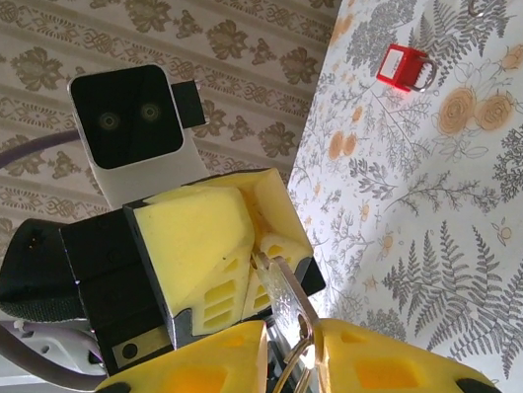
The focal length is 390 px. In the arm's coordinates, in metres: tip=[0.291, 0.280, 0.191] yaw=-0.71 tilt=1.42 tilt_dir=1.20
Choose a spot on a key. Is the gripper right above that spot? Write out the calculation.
Key: at (288, 285)
Where the gripper would land: right of the image
Offset right in the image ~ 0.004 m
Offset up in the image ~ 0.012 m
Image right, in the arm's axes = (cos(yaw), sin(yaw)) = (cos(-0.71), sin(-0.71)) = (0.758, -0.652)
Image up, in the arm's axes = (-sin(yaw), cos(yaw)) = (0.652, 0.758)
Move = offset right * image right + offset up * image up = 0.004 * (0.758, -0.652) + 0.012 * (0.652, 0.758) = (0.011, 0.006) m
New position = tip + move = (0.291, 0.280) + (0.011, 0.006) = (0.302, 0.286) m
Length of the move = sqrt(0.011**2 + 0.006**2) = 0.013 m
Lined up (within 0.02 m)? 0.013 < 0.02, so yes
